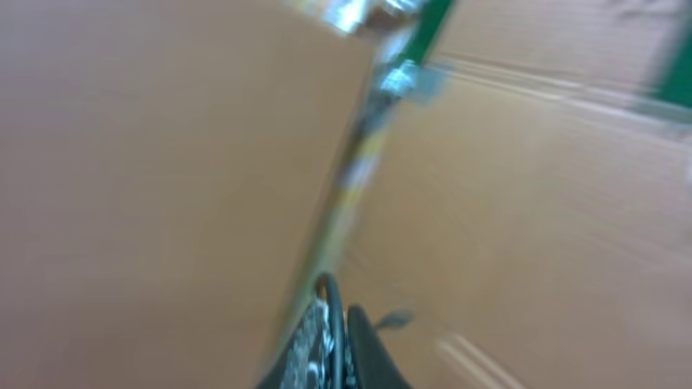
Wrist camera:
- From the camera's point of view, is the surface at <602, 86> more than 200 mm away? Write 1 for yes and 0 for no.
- 1
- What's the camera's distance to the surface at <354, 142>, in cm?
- 51.9 cm from the camera.
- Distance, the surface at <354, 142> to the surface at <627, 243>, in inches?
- My estimate is 13.3 in.
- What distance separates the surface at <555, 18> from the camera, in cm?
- Somewhere near 35.4 cm.
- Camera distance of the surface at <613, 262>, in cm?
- 31.4 cm, roughly.
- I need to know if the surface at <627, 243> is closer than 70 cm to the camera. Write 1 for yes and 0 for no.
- 1
